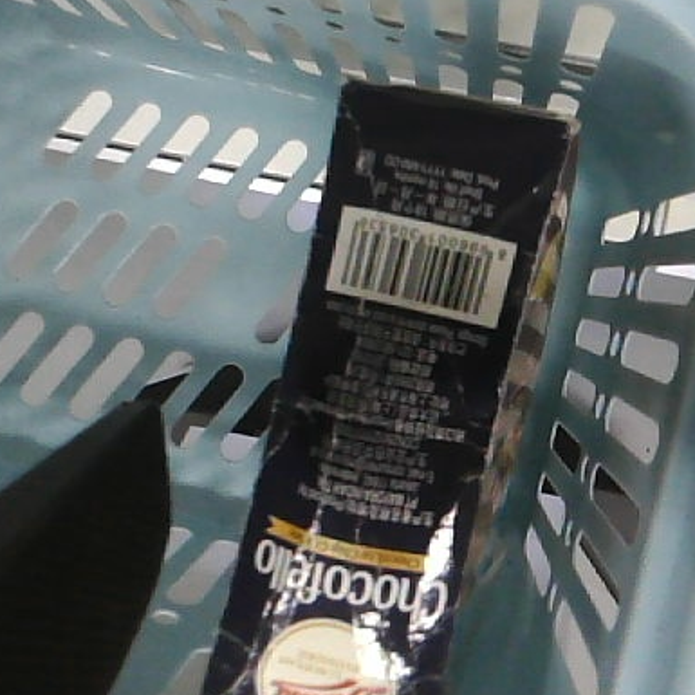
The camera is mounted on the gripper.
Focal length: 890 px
- How far are you from the light blue basket located at (121, 24)? Measure from the fingertips.
- 230 mm
